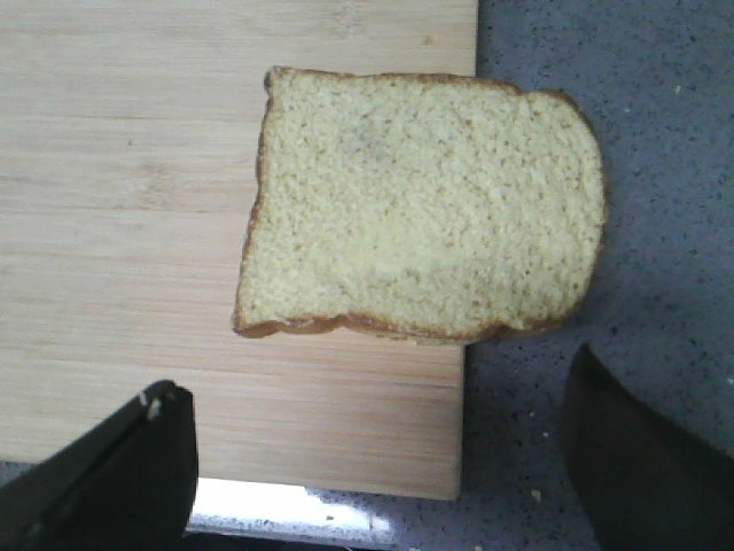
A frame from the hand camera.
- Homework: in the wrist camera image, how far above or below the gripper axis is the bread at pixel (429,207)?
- Up by 1.3 centimetres
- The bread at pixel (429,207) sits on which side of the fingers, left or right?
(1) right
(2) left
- (1) right
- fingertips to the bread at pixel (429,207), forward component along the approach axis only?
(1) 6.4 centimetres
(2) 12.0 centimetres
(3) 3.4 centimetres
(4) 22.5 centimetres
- (2) 12.0 centimetres
